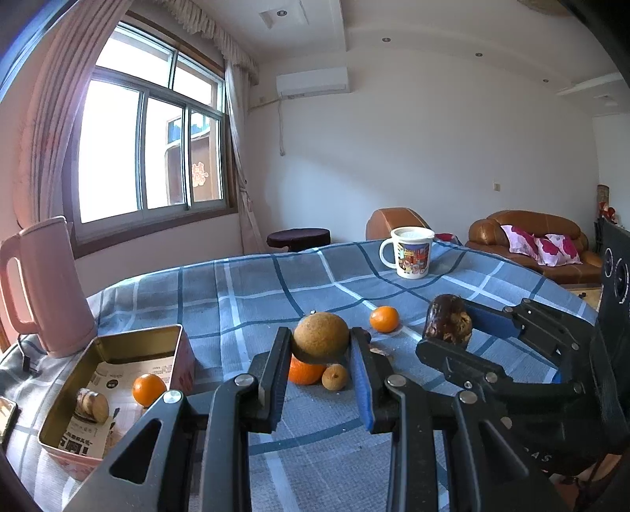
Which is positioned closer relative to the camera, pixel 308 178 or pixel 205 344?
pixel 205 344

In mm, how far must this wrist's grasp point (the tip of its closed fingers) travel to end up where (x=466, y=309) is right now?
105

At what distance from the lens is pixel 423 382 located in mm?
211

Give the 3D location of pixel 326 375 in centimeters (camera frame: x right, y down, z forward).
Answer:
(0.9, 10.0, 21.7)

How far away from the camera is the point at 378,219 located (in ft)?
5.567

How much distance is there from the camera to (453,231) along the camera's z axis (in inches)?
96.36

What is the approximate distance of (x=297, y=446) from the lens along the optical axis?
15.5 cm

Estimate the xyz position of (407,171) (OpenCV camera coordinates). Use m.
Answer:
(0.975, -1.079, 2.338)

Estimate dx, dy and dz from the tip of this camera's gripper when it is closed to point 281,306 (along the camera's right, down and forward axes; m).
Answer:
(-0.061, 0.025, 0.281)

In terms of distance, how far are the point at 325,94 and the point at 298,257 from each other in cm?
255.7

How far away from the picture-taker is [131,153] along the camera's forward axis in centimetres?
106.7

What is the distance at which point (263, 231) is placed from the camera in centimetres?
279.0

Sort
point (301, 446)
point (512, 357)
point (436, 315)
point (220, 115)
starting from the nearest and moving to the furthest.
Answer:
point (436, 315) → point (301, 446) → point (512, 357) → point (220, 115)

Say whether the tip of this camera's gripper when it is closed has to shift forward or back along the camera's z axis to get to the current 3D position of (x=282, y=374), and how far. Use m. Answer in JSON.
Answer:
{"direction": "back", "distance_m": 0.040}

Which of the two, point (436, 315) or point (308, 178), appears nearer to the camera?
point (436, 315)

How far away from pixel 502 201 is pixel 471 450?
3217 mm

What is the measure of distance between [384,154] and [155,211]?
2238mm

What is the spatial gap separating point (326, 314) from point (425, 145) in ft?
9.098

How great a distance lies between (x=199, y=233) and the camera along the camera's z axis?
1787 mm

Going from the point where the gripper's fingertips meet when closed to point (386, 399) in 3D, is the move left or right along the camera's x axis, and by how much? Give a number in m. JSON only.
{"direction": "right", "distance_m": 0.024}

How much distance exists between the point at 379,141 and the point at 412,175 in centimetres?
51.0

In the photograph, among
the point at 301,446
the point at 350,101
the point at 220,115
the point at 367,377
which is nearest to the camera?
the point at 367,377

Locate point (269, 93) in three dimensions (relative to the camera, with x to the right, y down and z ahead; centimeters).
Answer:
(-56.5, -208.6, 224.3)

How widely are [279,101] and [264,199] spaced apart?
3.969ft

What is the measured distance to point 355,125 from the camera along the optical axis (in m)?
2.260

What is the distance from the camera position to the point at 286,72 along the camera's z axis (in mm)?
2124

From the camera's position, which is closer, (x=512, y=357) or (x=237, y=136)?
(x=512, y=357)
